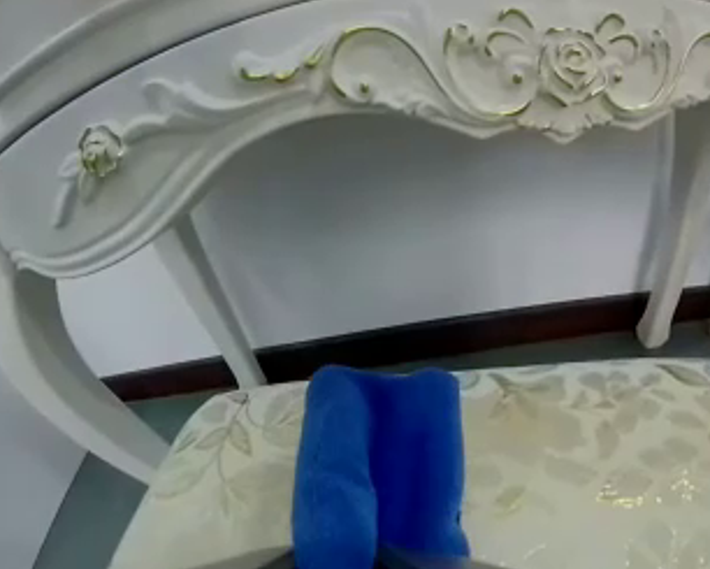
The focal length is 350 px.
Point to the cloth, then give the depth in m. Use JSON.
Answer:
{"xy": [374, 444], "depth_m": 0.105}

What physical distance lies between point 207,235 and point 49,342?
0.432m

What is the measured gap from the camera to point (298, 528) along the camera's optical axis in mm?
82

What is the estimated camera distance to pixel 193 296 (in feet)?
1.981

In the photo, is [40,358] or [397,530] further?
[40,358]

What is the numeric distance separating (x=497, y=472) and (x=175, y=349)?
2.832ft

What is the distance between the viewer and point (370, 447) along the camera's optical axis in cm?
10.4

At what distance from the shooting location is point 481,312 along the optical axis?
0.752m

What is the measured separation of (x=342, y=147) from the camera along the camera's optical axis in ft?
1.957

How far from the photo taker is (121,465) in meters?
0.329

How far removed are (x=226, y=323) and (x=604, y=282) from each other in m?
0.805

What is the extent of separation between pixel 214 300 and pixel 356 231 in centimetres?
29.1

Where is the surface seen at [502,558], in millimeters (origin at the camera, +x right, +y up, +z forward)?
(48, -83, 84)

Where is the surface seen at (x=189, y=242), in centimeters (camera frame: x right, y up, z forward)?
(-28.2, 8.0, 57.8)

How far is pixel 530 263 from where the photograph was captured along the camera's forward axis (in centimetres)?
69.3

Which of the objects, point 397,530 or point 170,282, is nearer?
point 397,530

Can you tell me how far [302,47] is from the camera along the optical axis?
0.164m

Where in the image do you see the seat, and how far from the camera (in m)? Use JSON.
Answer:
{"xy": [655, 488], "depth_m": 0.090}
